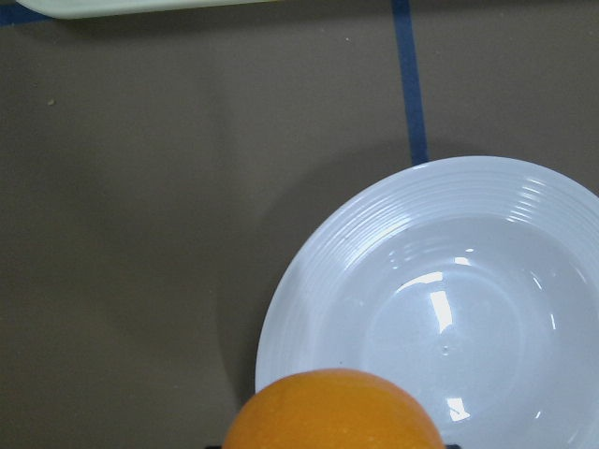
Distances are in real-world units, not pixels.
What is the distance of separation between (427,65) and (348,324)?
151mm

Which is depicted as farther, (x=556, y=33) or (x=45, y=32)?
(x=556, y=33)

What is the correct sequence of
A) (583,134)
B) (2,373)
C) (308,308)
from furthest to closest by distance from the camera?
1. (583,134)
2. (2,373)
3. (308,308)

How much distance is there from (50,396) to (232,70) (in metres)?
0.21

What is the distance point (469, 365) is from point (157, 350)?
177 millimetres

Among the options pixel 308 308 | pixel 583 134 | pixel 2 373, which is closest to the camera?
pixel 308 308

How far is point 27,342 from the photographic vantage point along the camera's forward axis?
0.24m

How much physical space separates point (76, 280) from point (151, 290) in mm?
40

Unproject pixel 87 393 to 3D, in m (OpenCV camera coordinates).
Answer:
(-0.118, 0.093, 0.242)

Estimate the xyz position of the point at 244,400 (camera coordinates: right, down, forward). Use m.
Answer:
(-0.032, 0.101, 0.251)

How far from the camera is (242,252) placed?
0.24 m

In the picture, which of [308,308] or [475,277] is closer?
[308,308]

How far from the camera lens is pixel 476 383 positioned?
9.80 inches

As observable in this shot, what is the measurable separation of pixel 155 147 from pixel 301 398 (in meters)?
0.15

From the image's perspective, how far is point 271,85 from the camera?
0.777ft

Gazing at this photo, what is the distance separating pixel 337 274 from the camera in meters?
0.22

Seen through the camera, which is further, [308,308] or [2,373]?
[2,373]

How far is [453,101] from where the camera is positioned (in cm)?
24.7

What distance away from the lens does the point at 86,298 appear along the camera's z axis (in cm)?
23.7

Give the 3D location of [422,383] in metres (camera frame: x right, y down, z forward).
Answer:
(0.070, 0.089, 0.246)

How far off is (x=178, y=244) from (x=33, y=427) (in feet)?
0.43

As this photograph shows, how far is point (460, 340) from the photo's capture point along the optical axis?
24.8 cm

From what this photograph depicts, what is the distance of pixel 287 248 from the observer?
0.804 feet
